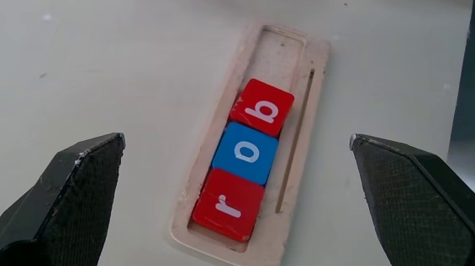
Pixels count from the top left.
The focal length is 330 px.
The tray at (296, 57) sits 0.233 m from the camera.
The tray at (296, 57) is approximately 0.059 m in width.
